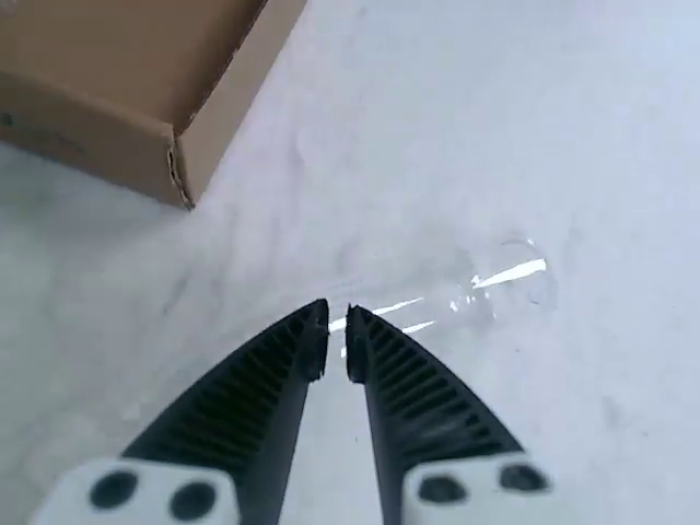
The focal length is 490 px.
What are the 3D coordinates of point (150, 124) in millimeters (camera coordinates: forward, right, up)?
(142, -60, 40)

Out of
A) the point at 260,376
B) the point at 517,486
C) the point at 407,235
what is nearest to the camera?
the point at 517,486

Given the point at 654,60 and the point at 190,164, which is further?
the point at 654,60

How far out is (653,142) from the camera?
267 millimetres

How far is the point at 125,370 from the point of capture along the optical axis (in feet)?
0.56

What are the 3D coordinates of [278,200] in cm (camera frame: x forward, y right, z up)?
(20.6, -3.4, 2.6)

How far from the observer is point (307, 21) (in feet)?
0.80

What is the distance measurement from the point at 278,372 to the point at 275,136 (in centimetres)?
13.6

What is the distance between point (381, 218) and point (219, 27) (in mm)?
119

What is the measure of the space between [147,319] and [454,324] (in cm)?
11.8

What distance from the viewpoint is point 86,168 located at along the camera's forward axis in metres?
0.18

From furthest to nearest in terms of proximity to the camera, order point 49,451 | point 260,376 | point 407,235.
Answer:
point 407,235, point 49,451, point 260,376

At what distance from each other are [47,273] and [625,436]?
23.0cm

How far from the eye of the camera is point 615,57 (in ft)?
0.94

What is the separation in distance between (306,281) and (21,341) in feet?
0.32

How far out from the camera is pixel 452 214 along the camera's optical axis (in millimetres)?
222

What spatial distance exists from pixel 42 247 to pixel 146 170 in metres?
0.05

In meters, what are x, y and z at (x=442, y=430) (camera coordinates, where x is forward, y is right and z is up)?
(0.090, 0.015, -0.030)

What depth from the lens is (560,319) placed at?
0.21 meters

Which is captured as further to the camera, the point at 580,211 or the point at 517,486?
the point at 580,211

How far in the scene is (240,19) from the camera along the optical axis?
9.30 inches

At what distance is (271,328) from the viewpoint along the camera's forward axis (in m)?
0.12

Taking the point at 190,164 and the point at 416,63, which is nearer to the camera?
the point at 190,164
